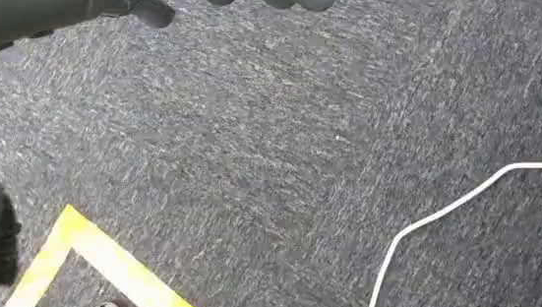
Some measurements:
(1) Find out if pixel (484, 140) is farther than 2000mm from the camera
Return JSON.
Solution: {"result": false}
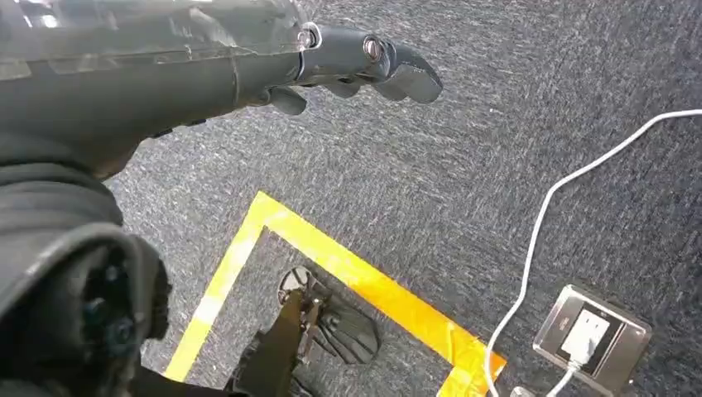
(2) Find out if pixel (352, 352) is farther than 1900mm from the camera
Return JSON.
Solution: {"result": false}
